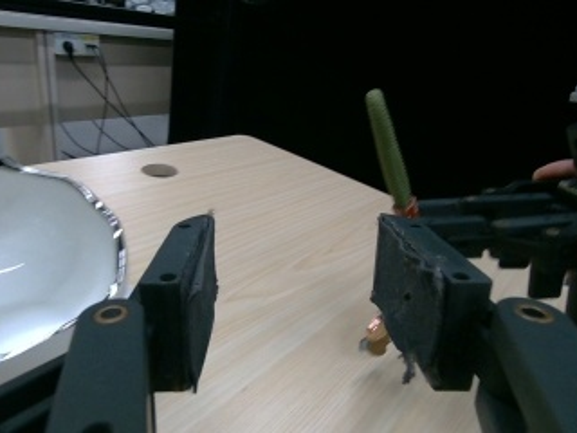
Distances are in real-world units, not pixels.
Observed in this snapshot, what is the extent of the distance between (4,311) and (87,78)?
1.573 meters

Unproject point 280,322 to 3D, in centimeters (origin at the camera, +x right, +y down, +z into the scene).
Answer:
(-0.7, 8.4, 31.3)

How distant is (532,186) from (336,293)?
0.177m

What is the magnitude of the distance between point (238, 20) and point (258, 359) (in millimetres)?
1321

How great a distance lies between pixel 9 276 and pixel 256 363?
0.172m

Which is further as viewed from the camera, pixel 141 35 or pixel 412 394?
pixel 141 35

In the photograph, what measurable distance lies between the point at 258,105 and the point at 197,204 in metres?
0.986

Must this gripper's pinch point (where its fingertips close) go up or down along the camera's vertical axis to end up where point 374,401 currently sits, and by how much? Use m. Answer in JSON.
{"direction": "down", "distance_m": 0.115}

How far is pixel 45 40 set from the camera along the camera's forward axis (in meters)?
1.365

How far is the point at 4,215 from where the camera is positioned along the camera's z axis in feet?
0.759

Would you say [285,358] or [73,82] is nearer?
[285,358]

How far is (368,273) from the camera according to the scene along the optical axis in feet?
1.314

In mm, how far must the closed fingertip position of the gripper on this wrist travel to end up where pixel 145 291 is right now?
52

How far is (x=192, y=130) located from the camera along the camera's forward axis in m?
1.513

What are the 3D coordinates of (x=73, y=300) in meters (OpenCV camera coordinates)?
(-0.147, 0.057, 0.257)

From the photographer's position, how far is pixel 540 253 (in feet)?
0.659

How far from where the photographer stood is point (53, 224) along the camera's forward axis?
24.7 cm

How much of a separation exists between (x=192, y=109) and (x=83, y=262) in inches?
51.51

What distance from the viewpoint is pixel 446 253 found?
0.273 feet

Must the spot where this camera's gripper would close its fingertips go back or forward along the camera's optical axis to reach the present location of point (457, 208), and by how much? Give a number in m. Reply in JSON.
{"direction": "forward", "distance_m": 0.137}

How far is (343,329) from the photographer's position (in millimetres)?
321

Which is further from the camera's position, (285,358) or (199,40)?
(199,40)

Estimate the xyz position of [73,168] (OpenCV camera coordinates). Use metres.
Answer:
(-0.283, -0.063, 0.496)

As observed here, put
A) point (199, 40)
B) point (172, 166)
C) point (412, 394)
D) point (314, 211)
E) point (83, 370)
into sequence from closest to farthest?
point (83, 370) < point (412, 394) < point (314, 211) < point (172, 166) < point (199, 40)

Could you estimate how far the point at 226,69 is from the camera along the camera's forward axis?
4.537 ft

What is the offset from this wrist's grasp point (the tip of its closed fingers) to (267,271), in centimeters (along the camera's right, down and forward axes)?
(-2.3, 4.5, 25.8)

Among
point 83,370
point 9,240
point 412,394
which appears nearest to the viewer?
point 83,370
